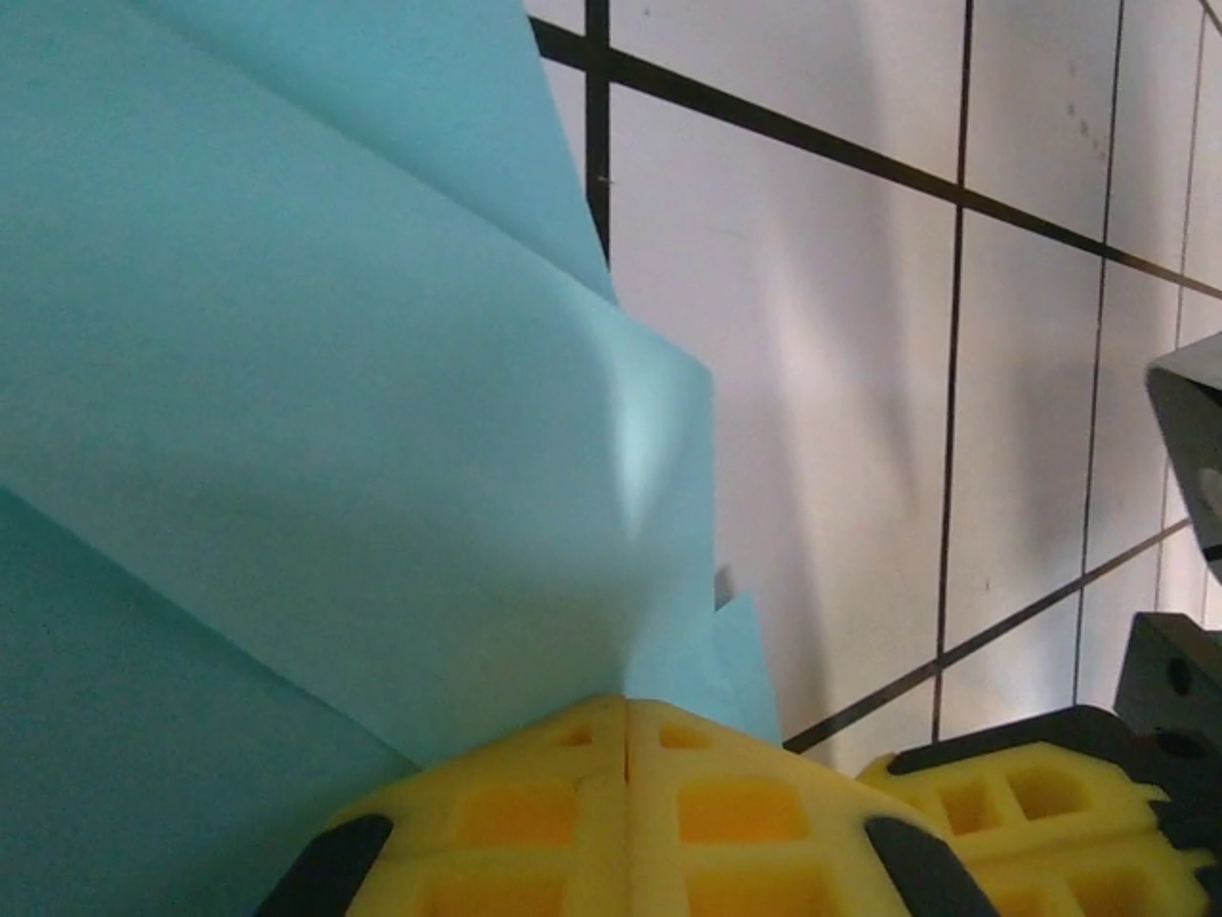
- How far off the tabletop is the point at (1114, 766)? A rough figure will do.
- Approximately 41 mm
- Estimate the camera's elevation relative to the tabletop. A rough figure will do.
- Approximately 70 mm
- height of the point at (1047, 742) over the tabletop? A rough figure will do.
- Approximately 31 mm
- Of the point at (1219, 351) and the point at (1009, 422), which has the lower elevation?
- The point at (1009, 422)
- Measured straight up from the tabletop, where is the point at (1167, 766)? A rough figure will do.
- Approximately 47 mm
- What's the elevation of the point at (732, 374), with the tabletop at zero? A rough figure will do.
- Approximately 0 mm
